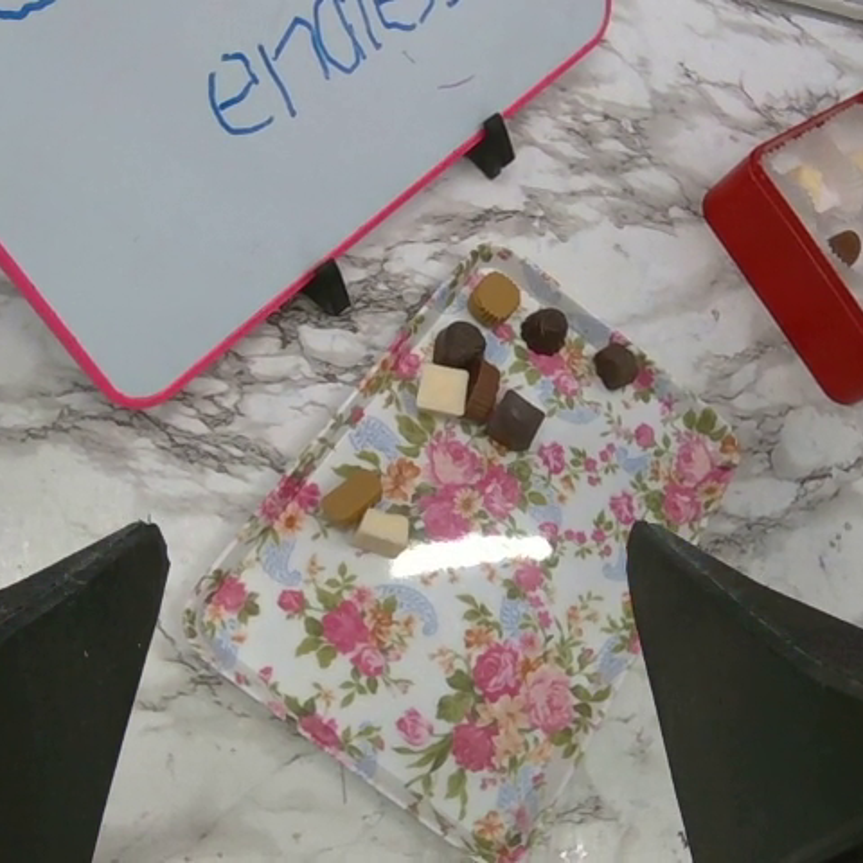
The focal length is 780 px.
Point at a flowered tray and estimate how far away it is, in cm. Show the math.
Position in the image: (437, 657)
Opposite edges: (333, 755), (614, 392)
Size in pixels = sqrt((614 - 333)**2 + (755 - 392)**2) = 459 px
Physical size ~ 26.7 cm
Depth = focal length * physical size / size in pixels = 780 * 26.7 / 459 = 45.4 cm
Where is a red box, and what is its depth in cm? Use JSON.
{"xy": [770, 243], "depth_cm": 51.7}
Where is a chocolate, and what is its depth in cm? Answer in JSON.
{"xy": [543, 331], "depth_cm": 46.9}
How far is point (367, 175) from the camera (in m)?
0.43
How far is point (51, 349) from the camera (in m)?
0.40
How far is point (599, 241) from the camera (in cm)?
52.1
